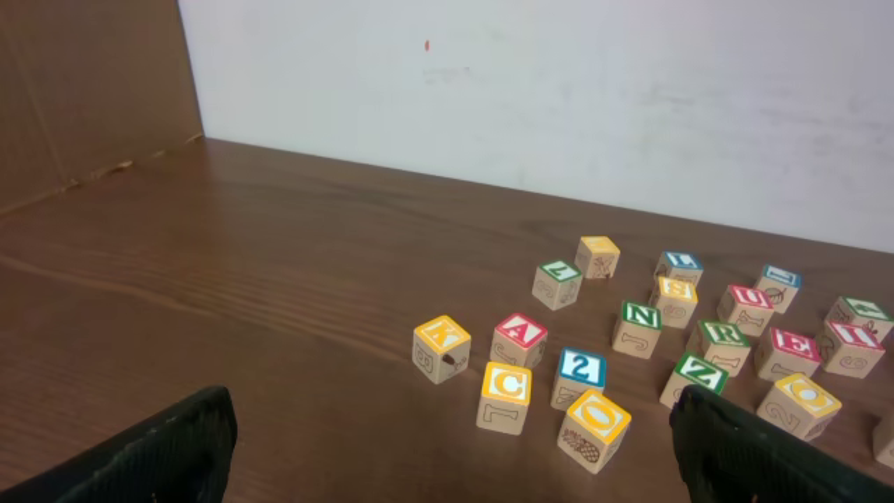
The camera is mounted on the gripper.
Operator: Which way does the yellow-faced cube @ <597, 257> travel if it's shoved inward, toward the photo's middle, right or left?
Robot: Left
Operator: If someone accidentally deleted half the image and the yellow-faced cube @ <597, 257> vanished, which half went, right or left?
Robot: Right
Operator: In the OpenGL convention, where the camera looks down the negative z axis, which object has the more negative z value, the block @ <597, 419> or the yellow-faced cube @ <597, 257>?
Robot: The yellow-faced cube
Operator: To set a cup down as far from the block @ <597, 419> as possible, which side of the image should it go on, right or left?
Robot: Left
